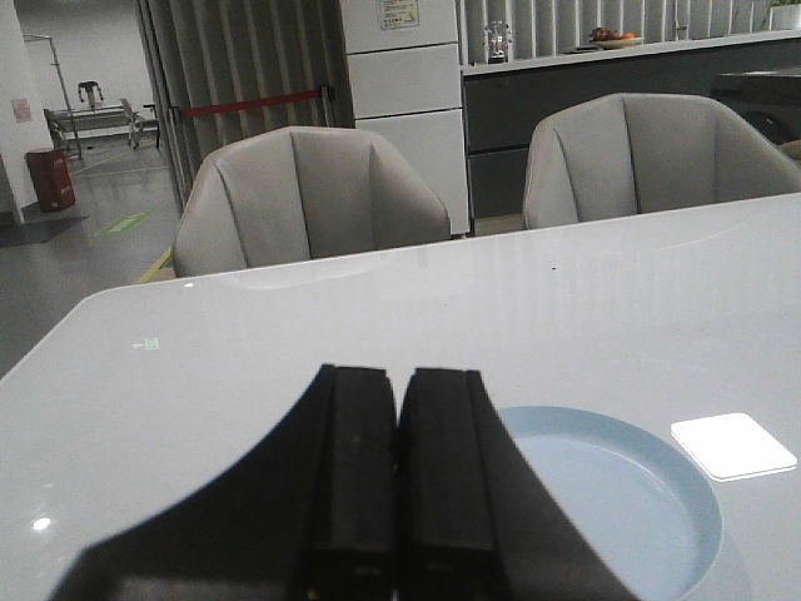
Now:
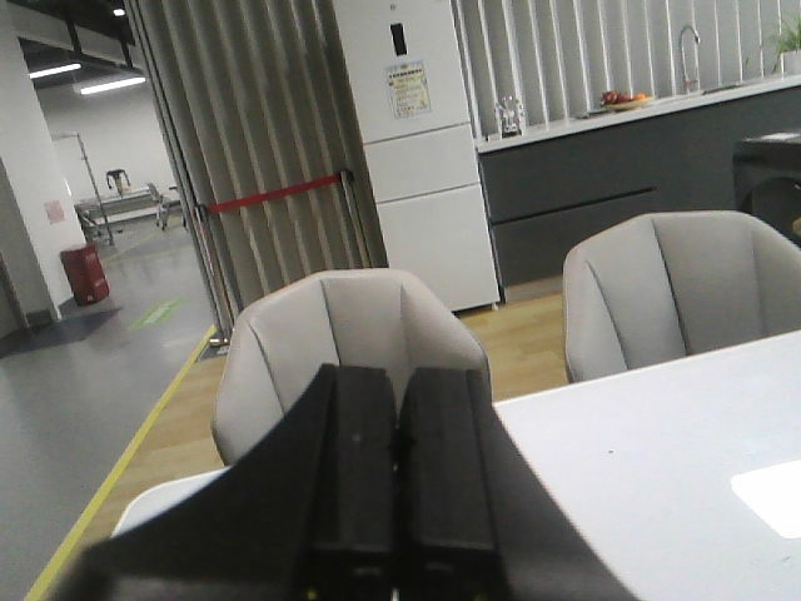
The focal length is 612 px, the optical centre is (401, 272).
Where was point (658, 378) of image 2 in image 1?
[609, 226]
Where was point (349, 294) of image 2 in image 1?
[318, 149]
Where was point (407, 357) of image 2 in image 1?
[371, 215]
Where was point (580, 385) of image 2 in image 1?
[534, 230]
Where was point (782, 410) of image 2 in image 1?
[721, 244]
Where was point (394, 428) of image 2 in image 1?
on the gripper
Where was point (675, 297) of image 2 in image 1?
[635, 174]
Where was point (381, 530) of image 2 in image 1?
on the gripper
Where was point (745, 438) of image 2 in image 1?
[682, 261]
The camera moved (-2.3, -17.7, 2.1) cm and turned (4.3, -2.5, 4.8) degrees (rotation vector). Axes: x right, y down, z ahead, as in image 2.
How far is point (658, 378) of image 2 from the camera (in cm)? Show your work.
In image 1: (609, 226)
Lens distortion: small
Corrected for the turn = (609, 226) rotated by (-4.3, 2.5, -4.8) degrees = (636, 253)
Parallax in y = 253 - 378 = -125 px
Pixels from centre = 253 - 272 = -19 px
Depth = (focal length × move down - pixels from centre × move ahead) / parallax = (612 × (-17.7) - (-19) × 2.1) / (-125) = (-10832.4 - (-39.9)) / (-125) = -10792.5 / (-125) = 86.3 cm
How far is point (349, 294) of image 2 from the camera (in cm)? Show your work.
In image 1: (318, 149)
Lens distortion: small
Corrected for the turn = (318, 149) rotated by (-4.3, 2.5, -4.8) degrees = (338, 203)
Parallax in y = 203 - 294 = -91 px
Pixels from centre = 203 - 272 = -69 px
Depth = (focal length × move down - pixels from centre × move ahead) / parallax = (612 × (-17.7) - (-69) × 2.1) / (-91) = (-10832.4 - (-144.9)) / (-91) = -10687.5 / (-91) = 117.4 cm
